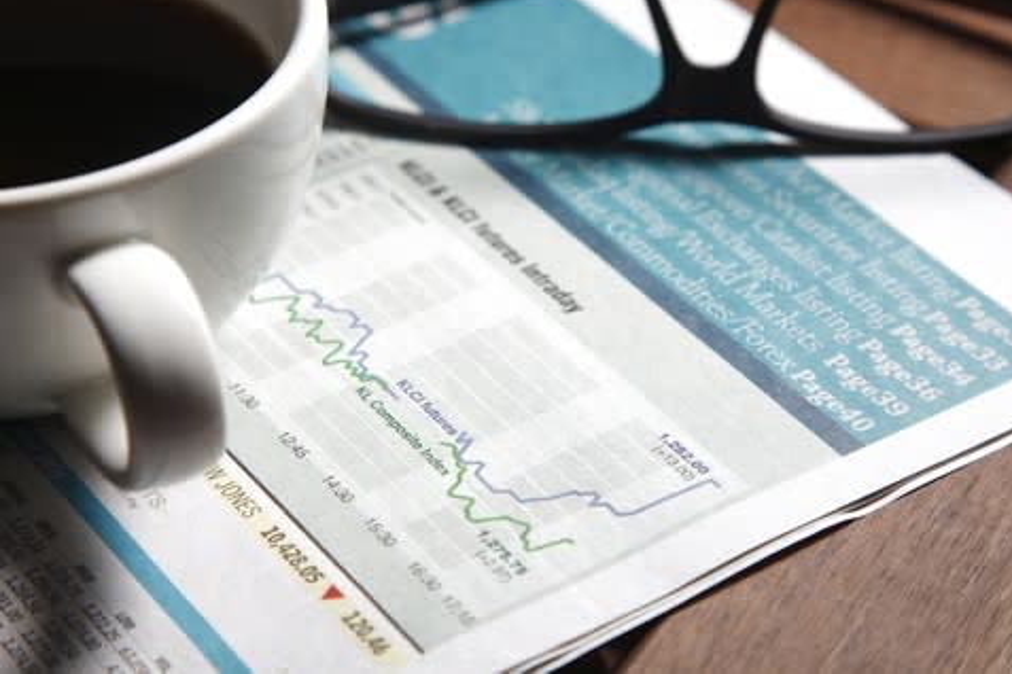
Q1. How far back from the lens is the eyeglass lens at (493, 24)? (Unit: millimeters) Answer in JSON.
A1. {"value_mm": 373}

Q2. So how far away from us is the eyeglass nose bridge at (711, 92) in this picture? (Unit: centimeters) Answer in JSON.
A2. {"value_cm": 35.2}

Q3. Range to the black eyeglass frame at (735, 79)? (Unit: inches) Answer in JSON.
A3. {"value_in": 13.8}

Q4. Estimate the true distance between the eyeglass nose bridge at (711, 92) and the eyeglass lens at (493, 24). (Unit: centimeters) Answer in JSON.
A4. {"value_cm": 4.4}

